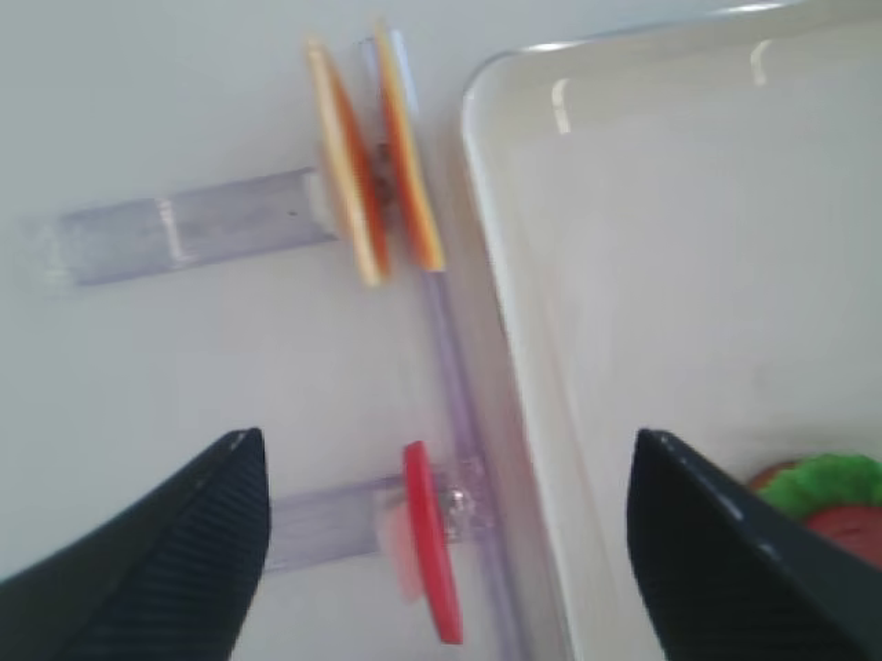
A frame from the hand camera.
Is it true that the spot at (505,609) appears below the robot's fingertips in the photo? Yes.
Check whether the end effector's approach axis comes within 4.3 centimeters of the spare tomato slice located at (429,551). No
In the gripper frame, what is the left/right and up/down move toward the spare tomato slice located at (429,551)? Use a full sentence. In the gripper's frame, pointing the fingers straight at the spare tomato slice located at (429,551) calls for a shift of 5 millimeters to the left and 101 millimeters down.
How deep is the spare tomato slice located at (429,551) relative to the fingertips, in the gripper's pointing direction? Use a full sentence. In the gripper's forward direction, the gap from the tips to the spare tomato slice located at (429,551) measures 89 millimeters.
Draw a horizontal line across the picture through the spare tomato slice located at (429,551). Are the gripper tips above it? Yes.
